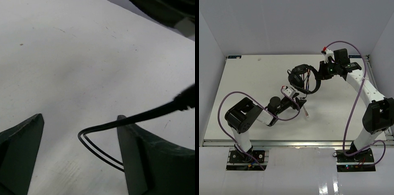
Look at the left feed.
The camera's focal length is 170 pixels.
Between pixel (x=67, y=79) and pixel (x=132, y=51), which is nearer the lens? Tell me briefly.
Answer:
I'd say pixel (x=67, y=79).
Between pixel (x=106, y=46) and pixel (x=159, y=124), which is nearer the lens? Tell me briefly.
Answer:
I'd say pixel (x=159, y=124).
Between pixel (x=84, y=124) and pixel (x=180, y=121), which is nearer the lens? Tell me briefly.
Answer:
I'd say pixel (x=84, y=124).
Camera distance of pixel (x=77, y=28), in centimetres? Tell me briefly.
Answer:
43.2 cm, roughly.
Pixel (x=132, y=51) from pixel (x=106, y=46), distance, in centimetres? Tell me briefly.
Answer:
Estimated: 6.7 cm.
